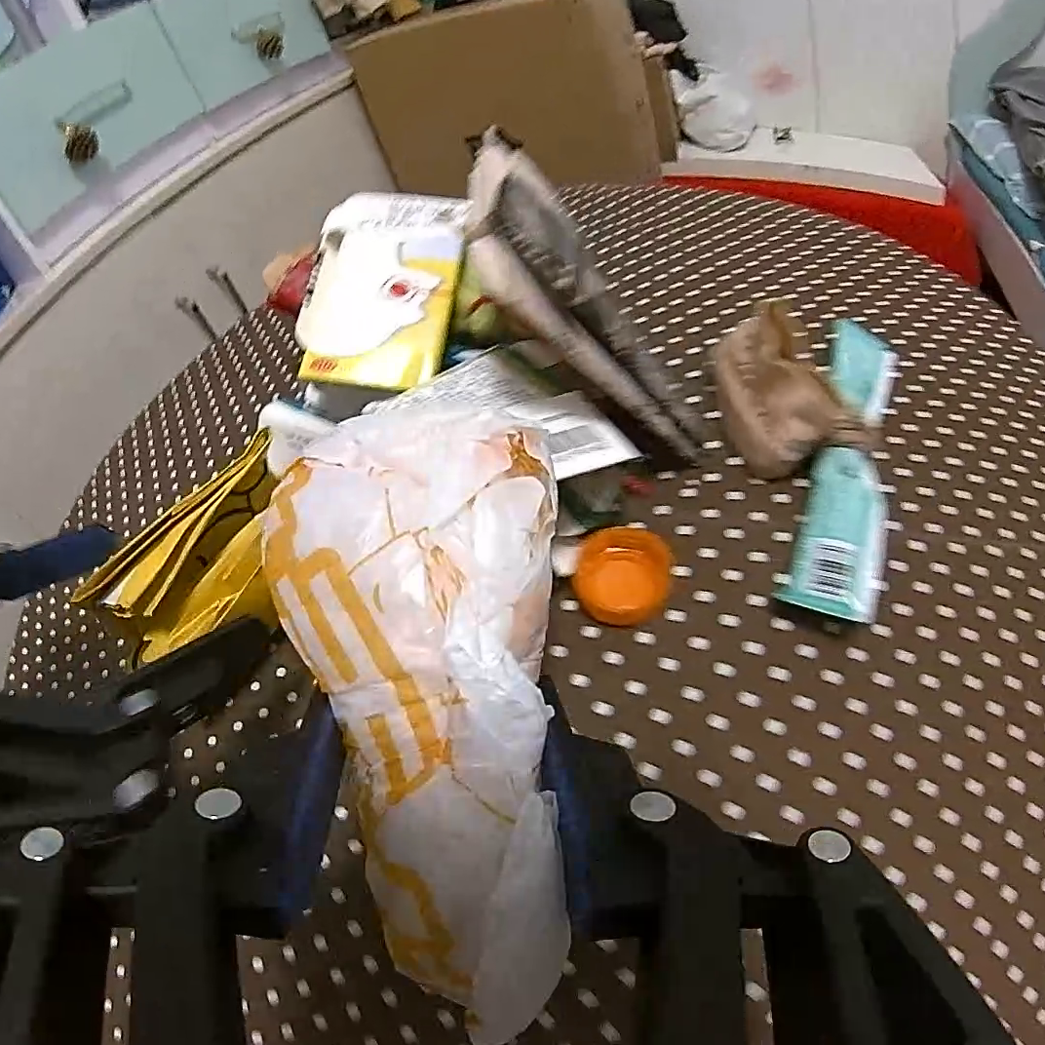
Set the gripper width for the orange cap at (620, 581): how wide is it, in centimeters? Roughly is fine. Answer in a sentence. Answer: A gripper closing on the orange cap at (620, 581) needs an opening of about 3 centimeters.
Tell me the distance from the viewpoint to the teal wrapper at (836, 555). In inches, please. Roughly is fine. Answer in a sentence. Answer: The teal wrapper at (836, 555) lies at roughly 6 inches from the camera.
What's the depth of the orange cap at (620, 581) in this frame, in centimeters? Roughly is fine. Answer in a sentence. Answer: From the lens, the orange cap at (620, 581) is about 18 centimeters away.
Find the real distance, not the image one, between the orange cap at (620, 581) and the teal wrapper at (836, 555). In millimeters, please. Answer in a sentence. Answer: The distance separating the orange cap at (620, 581) and the teal wrapper at (836, 555) is roughly 73 millimeters.
